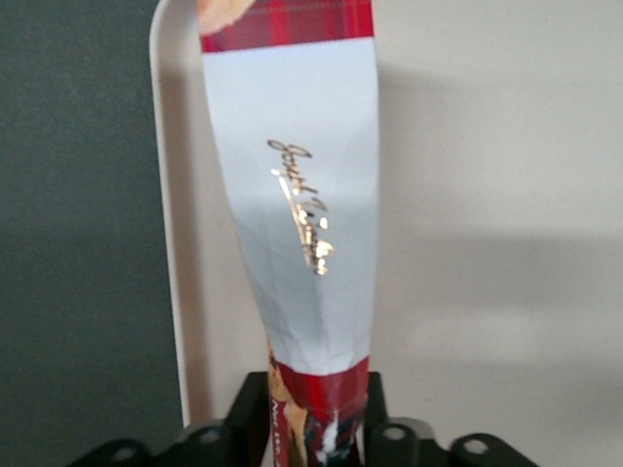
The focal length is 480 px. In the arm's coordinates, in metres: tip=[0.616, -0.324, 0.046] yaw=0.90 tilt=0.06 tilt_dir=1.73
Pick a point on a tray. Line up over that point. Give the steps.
Tray: pixel (553, 296)
Spot straight below the gripper: (309, 390)
Offset right in the picture ≈ 0.103 m
Offset up in the picture ≈ 0.022 m
Picture right, in the arm's axes = (cos(yaw), sin(yaw)) = (cos(0.90), sin(0.90)) = (0.622, 0.783)
Picture up, in the arm's axes = (-sin(yaw), cos(yaw)) = (-0.783, 0.622)
Move = offset right × picture right + offset up × picture up = 0.103 × (0.622, 0.783) + 0.022 × (-0.783, 0.622) = (0.047, 0.094) m
Goal = tip + move = (0.616, -0.324) + (0.047, 0.094) = (0.663, -0.230) m
Length of the move = √(0.047² + 0.094²) = 0.105 m
Lined up to begin with (within 0.02 m)? 0.105 ≥ 0.02, so no
